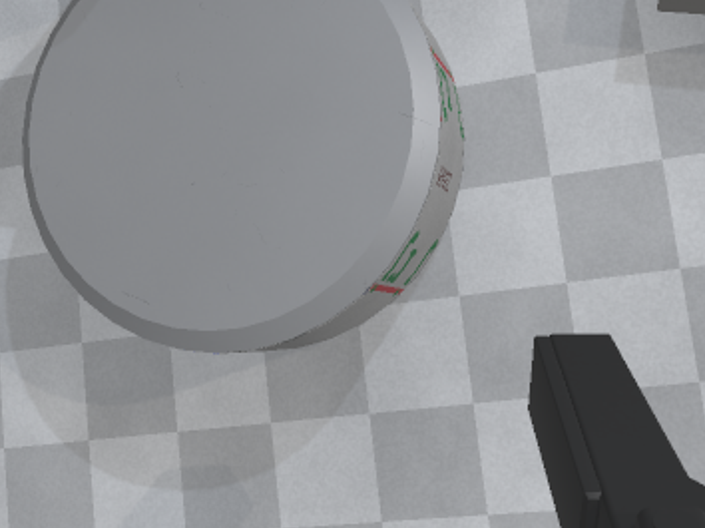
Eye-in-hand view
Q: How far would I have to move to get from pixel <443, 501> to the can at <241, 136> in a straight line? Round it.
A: 3 inches
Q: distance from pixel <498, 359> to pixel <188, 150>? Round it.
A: 3 inches
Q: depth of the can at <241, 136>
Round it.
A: 8 inches
